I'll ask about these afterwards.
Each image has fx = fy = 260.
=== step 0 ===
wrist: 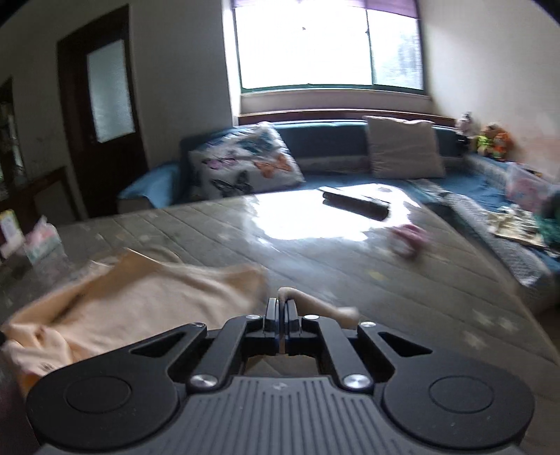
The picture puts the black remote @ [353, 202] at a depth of 0.51 metres.
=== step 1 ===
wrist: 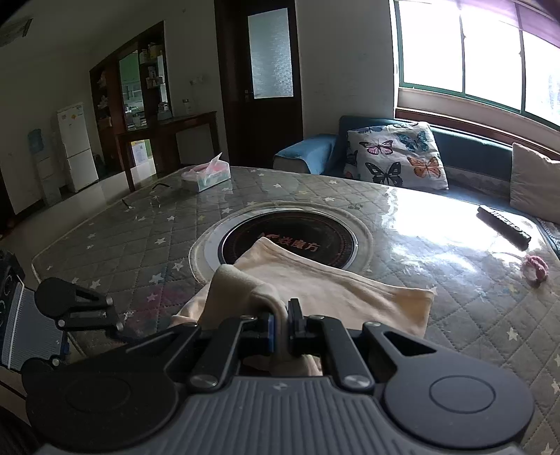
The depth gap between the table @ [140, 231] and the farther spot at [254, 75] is 1.78 metres.
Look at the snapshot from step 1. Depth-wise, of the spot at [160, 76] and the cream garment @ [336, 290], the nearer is the cream garment @ [336, 290].
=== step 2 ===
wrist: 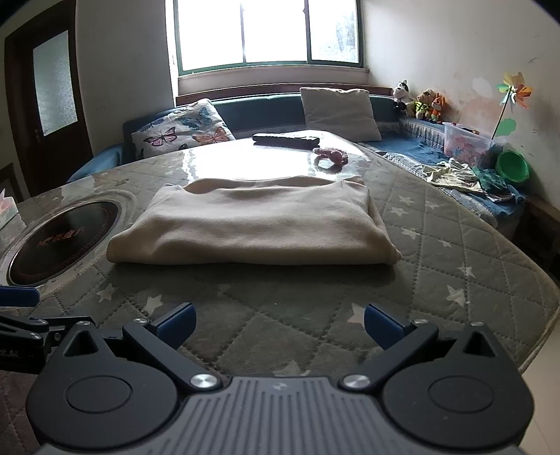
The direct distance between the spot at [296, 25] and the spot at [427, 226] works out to 2.90 metres.
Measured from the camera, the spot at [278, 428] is 0.04 metres away.
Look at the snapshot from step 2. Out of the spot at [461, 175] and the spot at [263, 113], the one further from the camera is the spot at [263, 113].
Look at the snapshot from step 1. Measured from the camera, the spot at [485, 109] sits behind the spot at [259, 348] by 1.51 metres.
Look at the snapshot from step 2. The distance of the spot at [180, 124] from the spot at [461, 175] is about 1.70 metres.
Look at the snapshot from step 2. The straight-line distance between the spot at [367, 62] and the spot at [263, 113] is 1.68 metres.
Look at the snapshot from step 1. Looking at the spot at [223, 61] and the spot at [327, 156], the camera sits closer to the spot at [327, 156].
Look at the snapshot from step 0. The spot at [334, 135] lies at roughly 1.73 metres from the camera.
